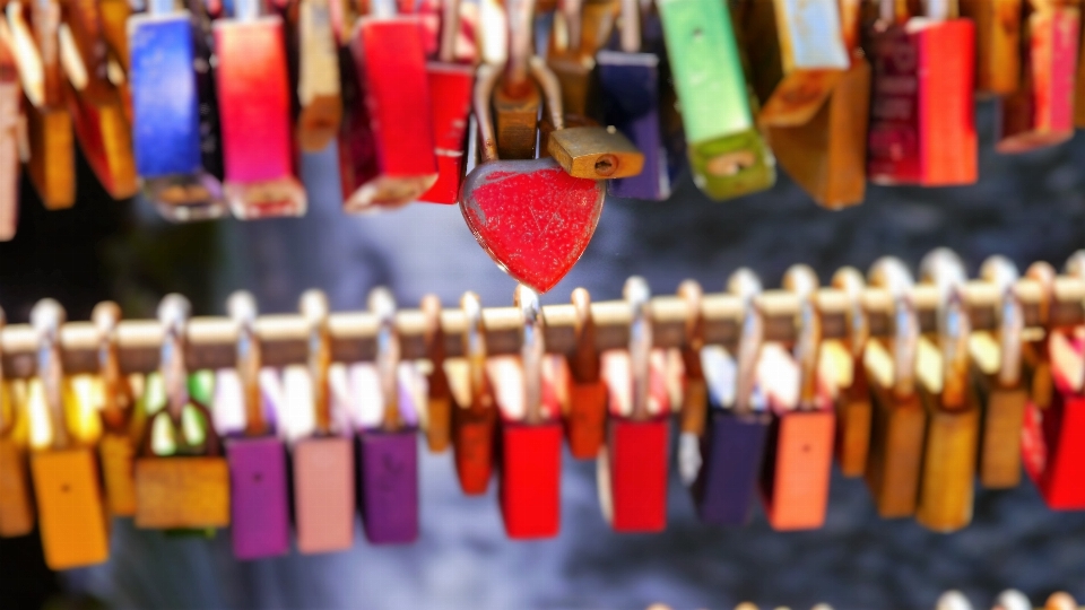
how far away is the padlock at x=947, y=402 from the camera in this shot
I need it in cm. It's 39.3 cm away.
What's the distance from my viewpoint to pixel x=518, y=511? I need it in cm. Estimated at 39.6 cm.
Compute the depth of the orange padlock at x=64, y=464 in camera coordinates. I need it in cm. It's roughly 36.7 cm from the lens.
Who's closer to the camera, the lock body at x=172, y=120 or pixel x=769, y=400? The lock body at x=172, y=120 is nearer.
How much is the distance from pixel x=518, y=511 to the lock body at x=172, y=120? I need it in cm. 14.0 cm
